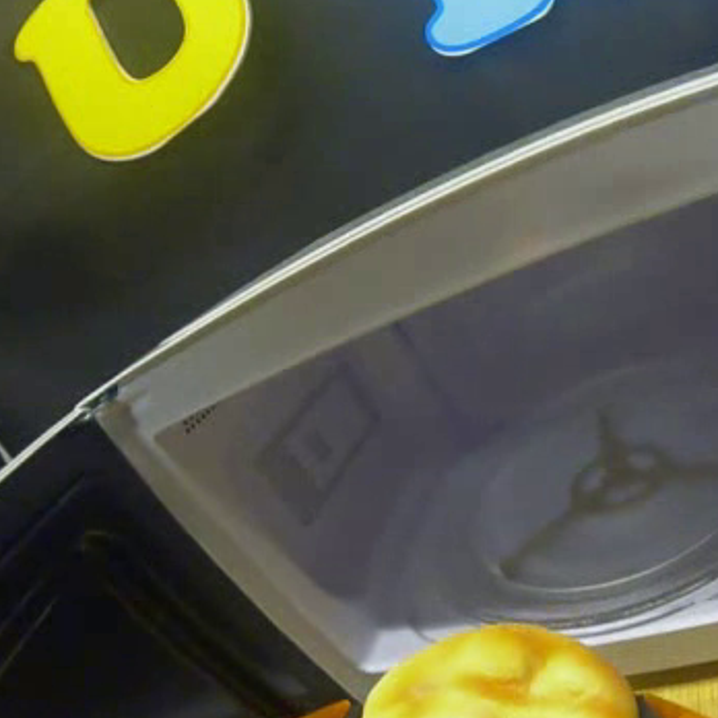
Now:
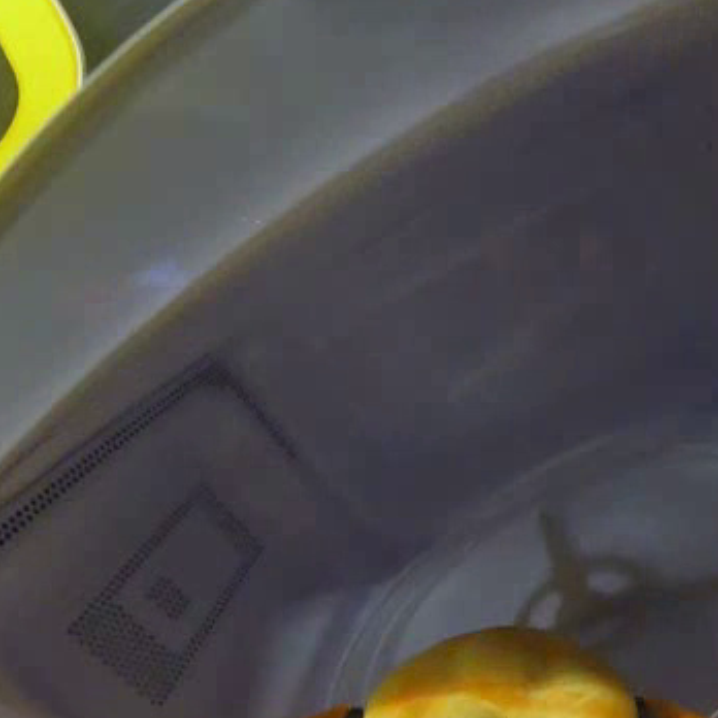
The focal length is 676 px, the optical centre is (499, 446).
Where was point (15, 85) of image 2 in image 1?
[181, 21]
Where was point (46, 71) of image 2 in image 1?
[213, 14]
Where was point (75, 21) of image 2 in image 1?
out of view
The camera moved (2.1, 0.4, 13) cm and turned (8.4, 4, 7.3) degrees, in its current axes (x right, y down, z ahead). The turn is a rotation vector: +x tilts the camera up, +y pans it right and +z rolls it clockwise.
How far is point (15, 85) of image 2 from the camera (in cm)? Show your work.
Same point in image 1: (181, 21)
Lens distortion: too large to triangulate
Estimated depth: about 37.2 cm
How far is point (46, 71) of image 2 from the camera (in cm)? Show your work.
Same point in image 1: (213, 14)
Lens distortion: too large to triangulate
Estimated depth: about 36.7 cm
